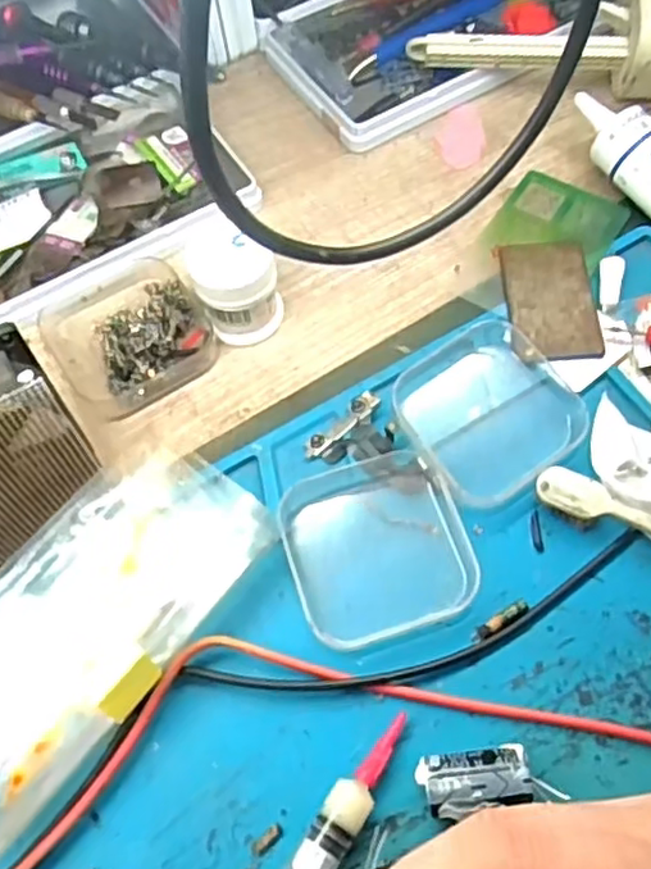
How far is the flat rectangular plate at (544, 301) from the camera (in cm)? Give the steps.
Edge pixels: (536, 243), (563, 360)
Actual span ≈ 5.2 cm
Apparent span = √((563 − 536)² + (360 − 243)²) = 120 px
Focal length ≈ 780 px
Depth = focal length × actual span / apparent span = 780 × 5.2 / 120 = 33.8 cm
